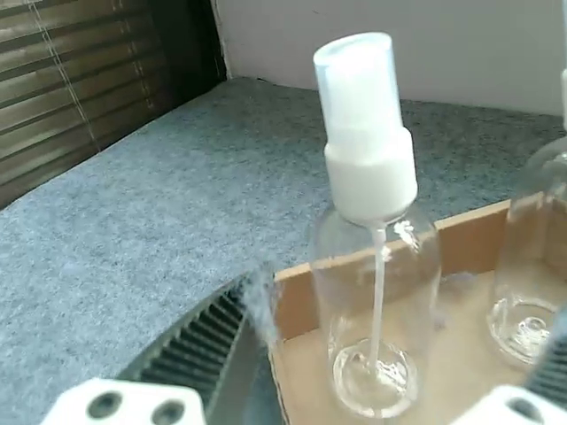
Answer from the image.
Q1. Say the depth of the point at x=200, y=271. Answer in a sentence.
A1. Looking through the camera, the point at x=200, y=271 is about 0.252 m away.

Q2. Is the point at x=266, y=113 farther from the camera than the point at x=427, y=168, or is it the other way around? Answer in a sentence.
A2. Measured from the camera, the farther of the point at x=266, y=113 and the point at x=427, y=168 is the point at x=266, y=113.

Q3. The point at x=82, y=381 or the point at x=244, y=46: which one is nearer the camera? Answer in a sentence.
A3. Measured from the camera, the closer of the point at x=82, y=381 and the point at x=244, y=46 is the point at x=82, y=381.

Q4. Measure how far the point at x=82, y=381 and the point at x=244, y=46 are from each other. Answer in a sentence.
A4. The direct distance between the point at x=82, y=381 and the point at x=244, y=46 works out to 0.399 m.

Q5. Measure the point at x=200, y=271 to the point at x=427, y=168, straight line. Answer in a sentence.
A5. distance from the point at x=200, y=271 to the point at x=427, y=168 is roughly 0.179 m

